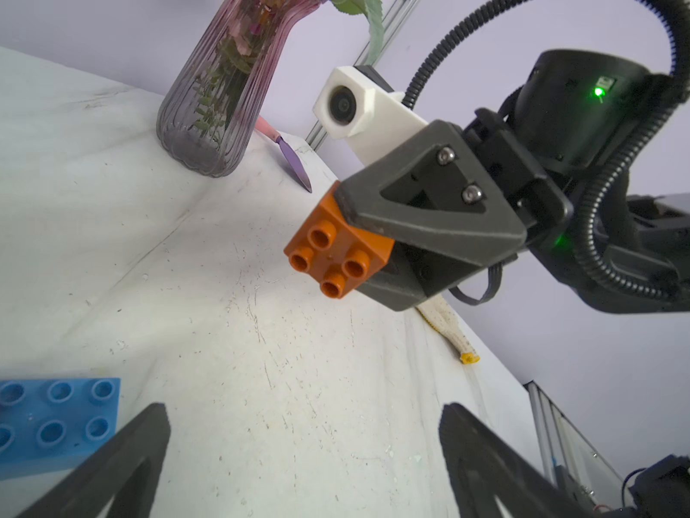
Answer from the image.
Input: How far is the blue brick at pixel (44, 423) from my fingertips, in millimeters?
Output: 117
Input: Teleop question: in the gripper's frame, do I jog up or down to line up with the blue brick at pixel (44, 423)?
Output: down
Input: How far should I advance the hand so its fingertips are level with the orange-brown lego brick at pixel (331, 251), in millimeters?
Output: 38
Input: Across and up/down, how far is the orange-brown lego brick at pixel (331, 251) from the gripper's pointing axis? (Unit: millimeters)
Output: right by 9 / up by 39
